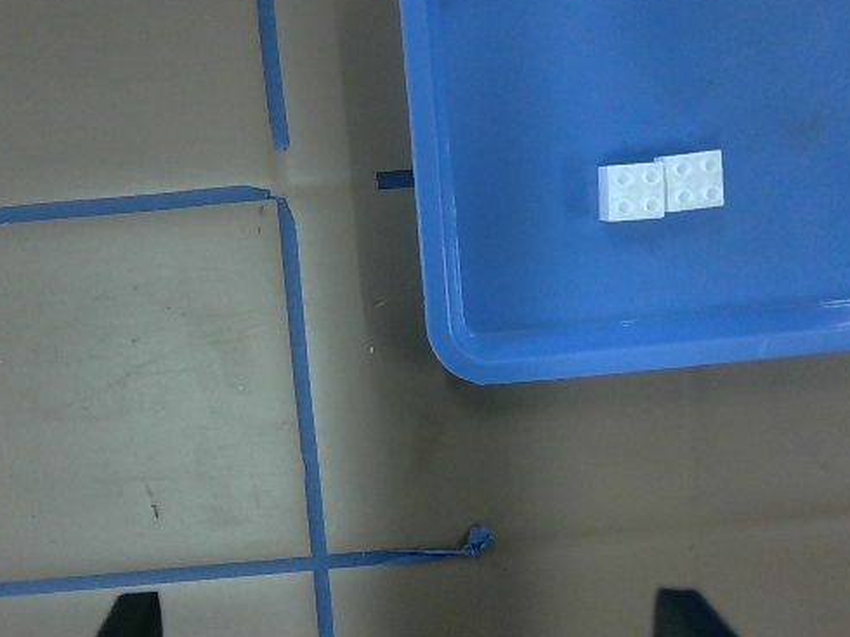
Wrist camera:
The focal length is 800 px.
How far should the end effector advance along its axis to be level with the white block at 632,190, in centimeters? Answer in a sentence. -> In the gripper's forward direction, the gap from the tips to the white block at 632,190 measures 31.7 centimeters.
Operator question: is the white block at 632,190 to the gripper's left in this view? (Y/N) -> N
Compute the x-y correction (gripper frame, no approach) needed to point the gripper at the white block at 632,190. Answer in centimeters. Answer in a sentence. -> The in-plane displacement from the gripper axis to the white block at 632,190 amounts to 14.8 centimeters right and 9.2 centimeters up.
